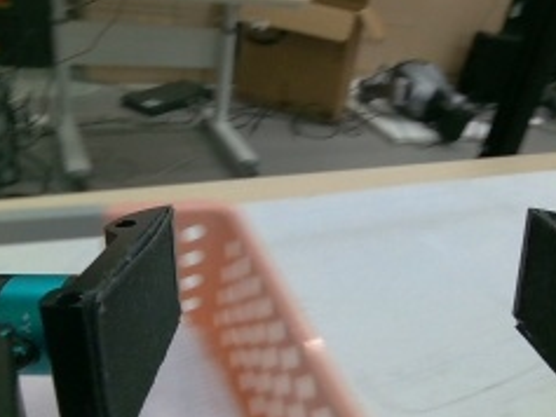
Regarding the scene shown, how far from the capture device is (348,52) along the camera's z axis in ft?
7.355

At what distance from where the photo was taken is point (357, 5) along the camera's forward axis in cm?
233.1

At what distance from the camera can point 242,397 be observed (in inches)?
10.06

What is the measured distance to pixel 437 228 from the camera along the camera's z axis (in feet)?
1.474

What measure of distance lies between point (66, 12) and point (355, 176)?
161.3 centimetres

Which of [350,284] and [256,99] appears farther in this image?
[256,99]

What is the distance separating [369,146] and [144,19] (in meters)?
1.061

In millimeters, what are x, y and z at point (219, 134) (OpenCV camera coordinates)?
(-228, -290, 2023)

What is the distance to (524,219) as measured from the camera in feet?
1.621

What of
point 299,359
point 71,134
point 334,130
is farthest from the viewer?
point 334,130

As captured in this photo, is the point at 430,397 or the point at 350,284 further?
the point at 350,284

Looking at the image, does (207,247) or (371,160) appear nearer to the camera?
(207,247)

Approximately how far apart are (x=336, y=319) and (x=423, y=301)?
73 mm

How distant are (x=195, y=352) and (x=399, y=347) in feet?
0.411

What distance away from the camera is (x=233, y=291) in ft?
0.858

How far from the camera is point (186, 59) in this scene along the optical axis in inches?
80.55

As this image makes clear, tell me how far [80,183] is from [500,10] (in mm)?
2726

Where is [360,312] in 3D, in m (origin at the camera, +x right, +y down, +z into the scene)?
(0.055, 0.070, 0.338)

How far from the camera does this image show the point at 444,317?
34.5 centimetres

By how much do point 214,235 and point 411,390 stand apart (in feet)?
0.466

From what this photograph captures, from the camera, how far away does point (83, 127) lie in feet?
6.597

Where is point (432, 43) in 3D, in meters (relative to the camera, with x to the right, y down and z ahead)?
(0.920, -0.979, 2.990)

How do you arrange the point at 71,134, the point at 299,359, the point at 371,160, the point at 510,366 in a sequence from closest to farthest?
the point at 299,359 → the point at 510,366 → the point at 71,134 → the point at 371,160
